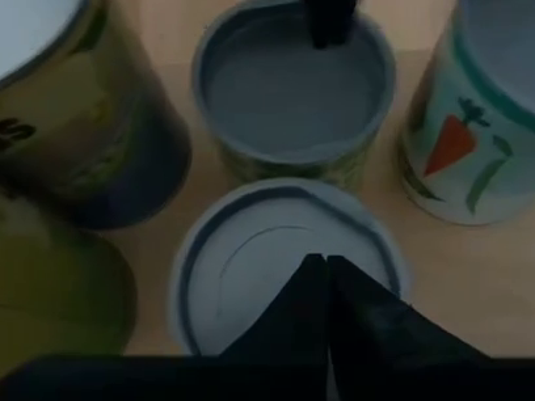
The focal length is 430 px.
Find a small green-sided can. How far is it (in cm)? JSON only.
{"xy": [291, 91], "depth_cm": 14.1}
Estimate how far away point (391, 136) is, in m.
0.193
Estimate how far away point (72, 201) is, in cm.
14.5
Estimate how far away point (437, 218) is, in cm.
18.3
